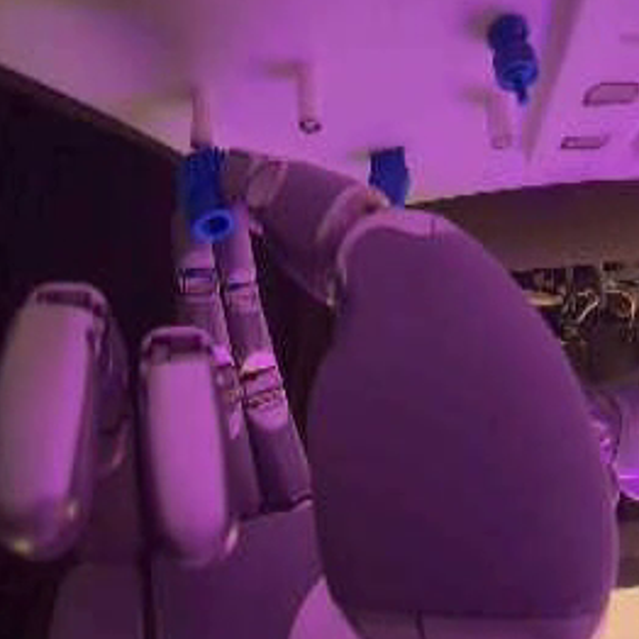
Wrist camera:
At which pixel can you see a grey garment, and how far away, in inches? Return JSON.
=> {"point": null, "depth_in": null}
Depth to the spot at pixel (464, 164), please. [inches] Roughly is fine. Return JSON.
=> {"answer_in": 7}
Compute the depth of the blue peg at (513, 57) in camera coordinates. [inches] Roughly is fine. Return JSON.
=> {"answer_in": 3}
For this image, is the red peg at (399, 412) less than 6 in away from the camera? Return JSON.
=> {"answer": null}
